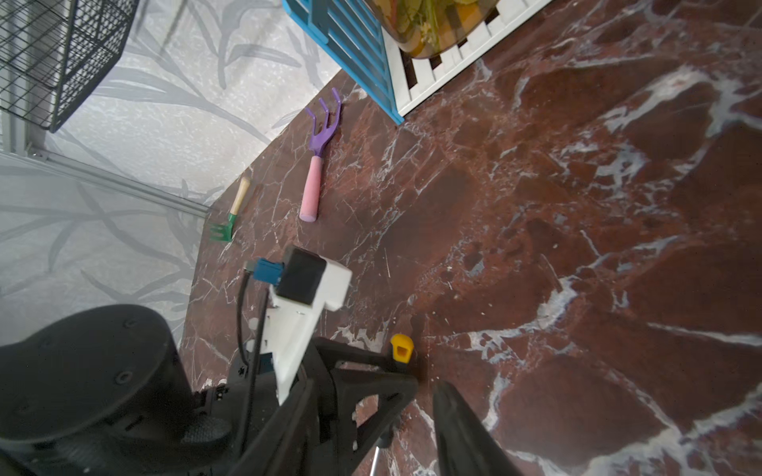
Identify whether the pink handle at <308, 214> is left or right of the gripper in the image.
Answer:
left
How far forward, along the gripper's axis, is the pink handle at <308, 214> from the tips of the jaws? Use cm. Digits only.
Answer:
31.3
